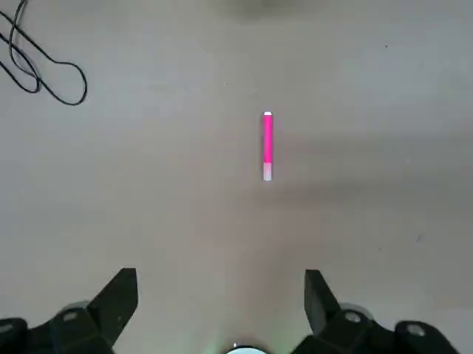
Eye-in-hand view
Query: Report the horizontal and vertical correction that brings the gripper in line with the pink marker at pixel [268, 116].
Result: Right 2.3 inches, then up 4.9 inches
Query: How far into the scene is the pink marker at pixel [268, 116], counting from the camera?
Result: 21.2 inches
